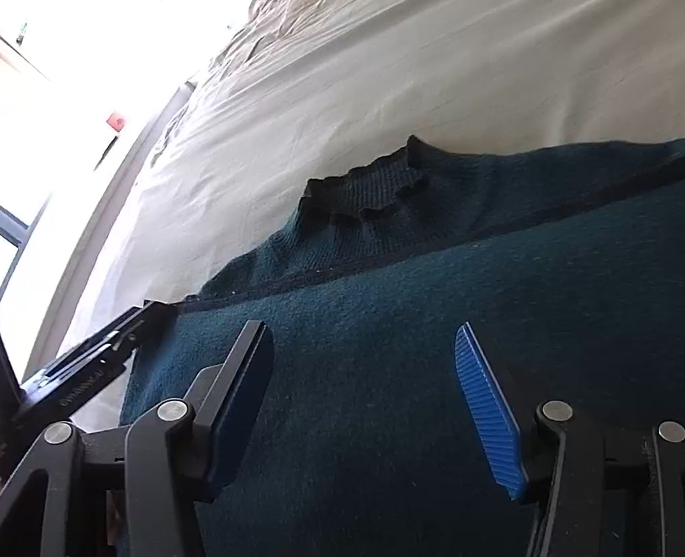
ruffled collar position in the image	x=376, y=188
point-to-point distance pixel x=419, y=238–pixel x=217, y=20	2.206 m.
distance pixel x=542, y=216 to pixel x=306, y=554	0.211 m.
